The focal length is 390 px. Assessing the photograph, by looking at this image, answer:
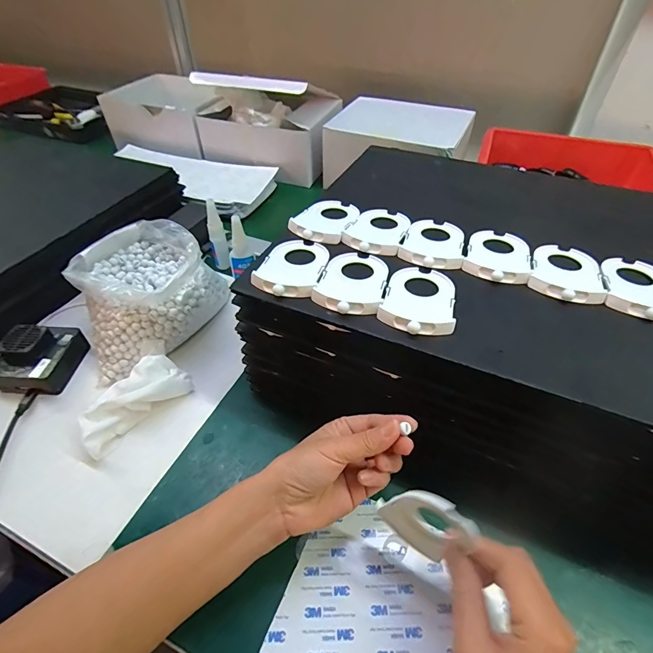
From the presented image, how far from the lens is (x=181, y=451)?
39.4 cm

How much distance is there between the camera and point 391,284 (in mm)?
333

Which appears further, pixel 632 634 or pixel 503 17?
pixel 503 17

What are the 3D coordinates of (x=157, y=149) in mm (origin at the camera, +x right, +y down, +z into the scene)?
(-368, -385, 841)

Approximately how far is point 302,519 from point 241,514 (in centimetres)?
4.5

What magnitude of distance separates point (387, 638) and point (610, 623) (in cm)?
17.1

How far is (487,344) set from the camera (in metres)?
0.293

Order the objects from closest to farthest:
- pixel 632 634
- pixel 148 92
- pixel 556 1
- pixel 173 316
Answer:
pixel 632 634 < pixel 173 316 < pixel 148 92 < pixel 556 1

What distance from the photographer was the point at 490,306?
32.2cm

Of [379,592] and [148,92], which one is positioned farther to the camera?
[148,92]

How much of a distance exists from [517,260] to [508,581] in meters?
0.257

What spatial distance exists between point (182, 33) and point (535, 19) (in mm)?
1124

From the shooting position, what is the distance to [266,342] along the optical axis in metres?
0.385

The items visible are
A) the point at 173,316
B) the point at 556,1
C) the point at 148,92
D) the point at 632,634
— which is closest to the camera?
the point at 632,634

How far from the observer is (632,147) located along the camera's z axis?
27.40 inches

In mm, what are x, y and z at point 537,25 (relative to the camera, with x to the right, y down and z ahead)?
(697, -995, 1276)

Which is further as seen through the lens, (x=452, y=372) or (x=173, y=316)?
(x=173, y=316)

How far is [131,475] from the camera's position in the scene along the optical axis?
0.374 m

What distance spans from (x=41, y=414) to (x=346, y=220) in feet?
1.289

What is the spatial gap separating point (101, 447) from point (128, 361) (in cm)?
10.0

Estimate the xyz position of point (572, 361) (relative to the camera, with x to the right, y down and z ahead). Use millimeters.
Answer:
(181, 26, 284)

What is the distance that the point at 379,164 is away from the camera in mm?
514

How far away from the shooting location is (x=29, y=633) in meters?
0.252
